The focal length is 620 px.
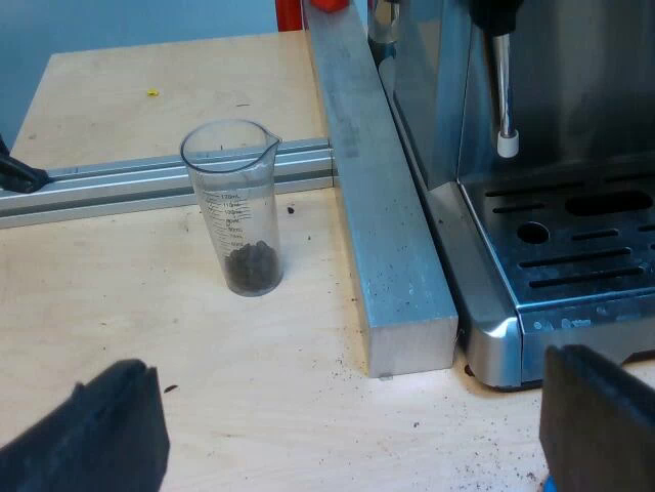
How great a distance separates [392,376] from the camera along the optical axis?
375 mm

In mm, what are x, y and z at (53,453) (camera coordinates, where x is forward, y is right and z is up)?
(84, -38, -26)

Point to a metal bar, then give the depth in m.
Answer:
(384, 205), 0.408 m

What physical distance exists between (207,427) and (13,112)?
3.676 feet

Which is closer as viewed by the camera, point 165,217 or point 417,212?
point 417,212

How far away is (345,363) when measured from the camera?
38.4cm

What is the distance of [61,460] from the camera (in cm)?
8.3

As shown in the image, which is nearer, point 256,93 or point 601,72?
point 601,72

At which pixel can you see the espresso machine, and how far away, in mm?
(552,205), 391 mm

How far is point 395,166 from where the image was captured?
1.427 ft

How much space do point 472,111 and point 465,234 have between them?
75 millimetres

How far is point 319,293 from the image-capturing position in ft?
1.39

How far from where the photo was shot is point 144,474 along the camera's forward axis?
0.362 ft

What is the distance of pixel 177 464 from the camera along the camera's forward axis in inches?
13.51

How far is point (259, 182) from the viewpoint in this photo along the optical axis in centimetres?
35.7

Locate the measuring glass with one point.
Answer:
(241,209)

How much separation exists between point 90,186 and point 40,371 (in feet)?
0.49

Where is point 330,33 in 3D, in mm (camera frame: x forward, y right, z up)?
(574, -5, 210)

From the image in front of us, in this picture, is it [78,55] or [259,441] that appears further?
[78,55]

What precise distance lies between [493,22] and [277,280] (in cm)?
21.1

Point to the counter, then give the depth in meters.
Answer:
[123, 306], 0.423 meters
